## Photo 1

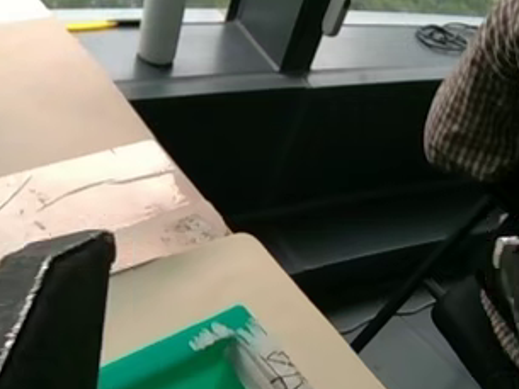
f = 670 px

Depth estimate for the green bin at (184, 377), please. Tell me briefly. Roughly 0.227 meters from the viewpoint.
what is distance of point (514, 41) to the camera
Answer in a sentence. That's 0.708 meters.
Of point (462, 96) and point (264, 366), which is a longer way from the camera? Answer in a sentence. Point (462, 96) is farther.
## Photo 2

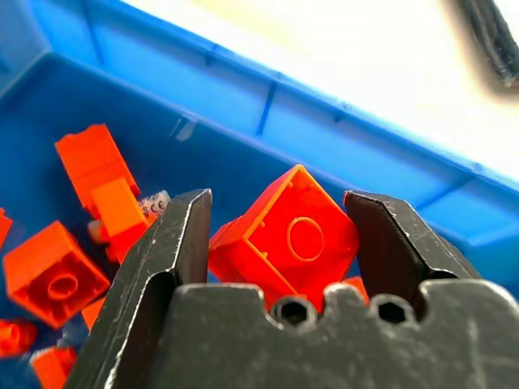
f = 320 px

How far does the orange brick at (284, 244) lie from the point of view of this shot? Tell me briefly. Somewhere near 0.103 meters.
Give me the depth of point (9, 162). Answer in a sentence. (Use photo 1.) Its depth is about 0.383 meters.
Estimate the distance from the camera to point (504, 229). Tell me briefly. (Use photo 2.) About 0.178 meters from the camera.
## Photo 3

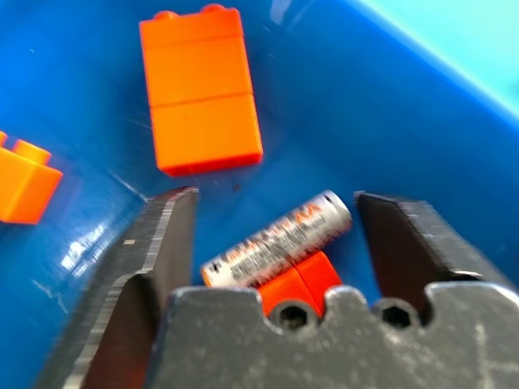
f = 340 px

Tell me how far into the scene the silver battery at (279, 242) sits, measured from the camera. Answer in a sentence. It's about 0.113 meters away.
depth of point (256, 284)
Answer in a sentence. I'd say 0.115 meters.
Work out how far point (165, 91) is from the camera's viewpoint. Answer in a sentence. I'd say 0.109 meters.
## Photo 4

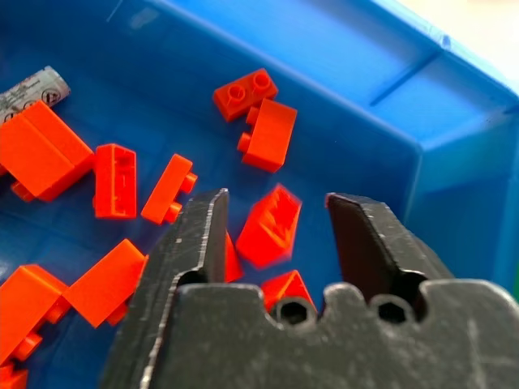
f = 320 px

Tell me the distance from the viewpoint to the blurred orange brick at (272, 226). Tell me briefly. Estimated at 0.150 meters.
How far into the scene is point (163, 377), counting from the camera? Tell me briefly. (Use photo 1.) Roughly 0.223 meters from the viewpoint.
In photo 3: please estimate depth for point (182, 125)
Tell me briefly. 0.108 meters from the camera.
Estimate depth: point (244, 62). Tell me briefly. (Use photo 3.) Somewhere near 0.110 meters.
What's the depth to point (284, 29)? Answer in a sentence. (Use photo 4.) I'd say 0.169 meters.
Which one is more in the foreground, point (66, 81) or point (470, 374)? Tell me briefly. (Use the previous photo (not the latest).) Closer: point (470, 374)
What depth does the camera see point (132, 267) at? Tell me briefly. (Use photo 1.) Maybe 0.329 meters.
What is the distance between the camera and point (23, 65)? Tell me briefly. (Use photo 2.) Roughly 0.194 meters from the viewpoint.
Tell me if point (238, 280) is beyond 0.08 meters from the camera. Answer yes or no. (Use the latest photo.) Yes
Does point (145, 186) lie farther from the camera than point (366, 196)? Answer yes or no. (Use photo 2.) Yes
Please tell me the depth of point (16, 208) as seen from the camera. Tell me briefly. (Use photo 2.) 0.167 meters, roughly.
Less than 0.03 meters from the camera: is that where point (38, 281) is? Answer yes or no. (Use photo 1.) No
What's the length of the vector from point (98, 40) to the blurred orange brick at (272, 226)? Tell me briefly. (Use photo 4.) Roughly 0.138 meters in a straight line.
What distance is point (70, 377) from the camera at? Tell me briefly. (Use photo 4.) Approximately 0.133 meters.
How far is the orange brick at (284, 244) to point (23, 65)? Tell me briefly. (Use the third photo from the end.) Somewhere around 0.201 meters.
